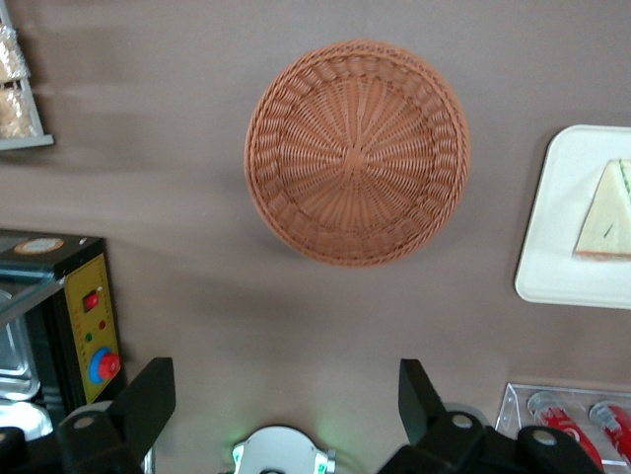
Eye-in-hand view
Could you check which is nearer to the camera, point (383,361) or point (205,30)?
point (205,30)
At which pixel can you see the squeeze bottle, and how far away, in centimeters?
Not in frame.
